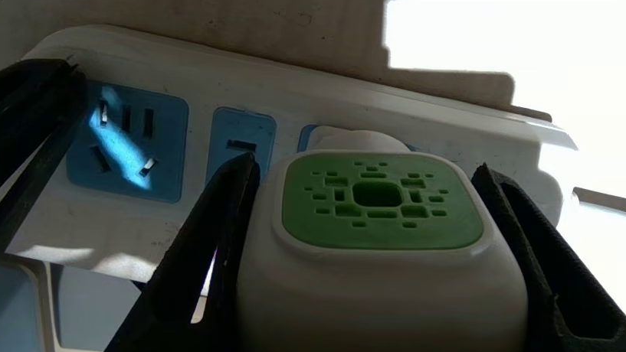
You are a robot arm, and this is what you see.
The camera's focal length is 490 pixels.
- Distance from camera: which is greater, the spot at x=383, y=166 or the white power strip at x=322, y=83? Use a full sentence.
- Depth comparison of the spot at x=383, y=166 and the white power strip at x=322, y=83: the farther is the white power strip at x=322, y=83.
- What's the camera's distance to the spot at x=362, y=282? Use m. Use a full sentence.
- The distance from the camera to the spot at x=362, y=282 is 0.077 m.
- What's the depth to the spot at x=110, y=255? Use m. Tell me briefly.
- The depth at the spot at x=110, y=255 is 0.201 m.
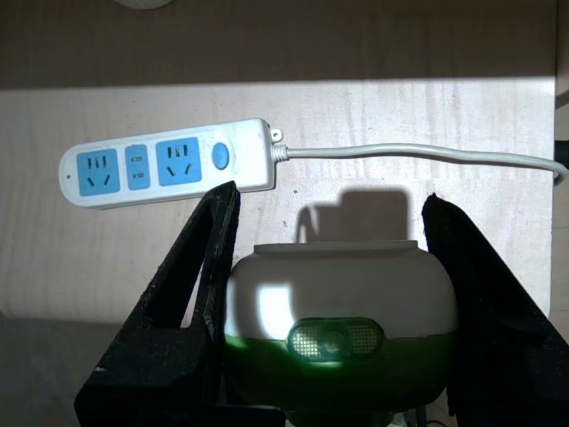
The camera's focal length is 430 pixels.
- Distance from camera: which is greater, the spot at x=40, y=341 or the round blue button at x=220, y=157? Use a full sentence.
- Depth comparison of the spot at x=40, y=341 and the round blue button at x=220, y=157: the farther is the spot at x=40, y=341.
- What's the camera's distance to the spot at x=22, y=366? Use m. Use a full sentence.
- The distance from the camera to the spot at x=22, y=366 is 1.336 m.
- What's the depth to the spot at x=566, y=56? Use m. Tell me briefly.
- The depth at the spot at x=566, y=56 is 0.305 m.
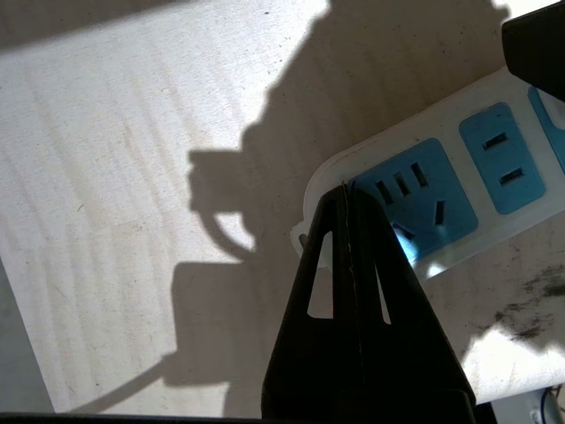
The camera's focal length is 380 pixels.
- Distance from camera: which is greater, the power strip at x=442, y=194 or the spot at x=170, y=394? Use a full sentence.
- Depth comparison of the power strip at x=442, y=194 and the spot at x=170, y=394: the farther is the spot at x=170, y=394.
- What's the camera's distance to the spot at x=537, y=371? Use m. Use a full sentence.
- The distance from the camera to the spot at x=537, y=371 is 0.159 m.
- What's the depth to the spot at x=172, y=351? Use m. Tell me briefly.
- The depth at the spot at x=172, y=351 is 0.179 m.
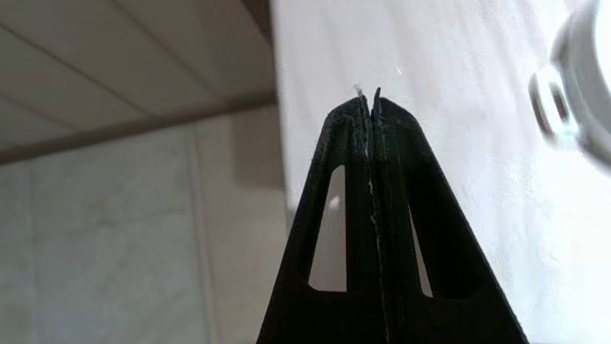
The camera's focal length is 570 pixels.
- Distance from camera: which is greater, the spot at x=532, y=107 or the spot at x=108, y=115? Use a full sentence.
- Depth comparison of the spot at x=532, y=107 and the spot at x=108, y=115: the farther is the spot at x=108, y=115.
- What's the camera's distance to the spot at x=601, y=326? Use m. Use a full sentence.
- The distance from the camera to the spot at x=601, y=326 is 0.186 m.
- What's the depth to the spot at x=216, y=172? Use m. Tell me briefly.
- The depth at the spot at x=216, y=172 is 1.019 m.
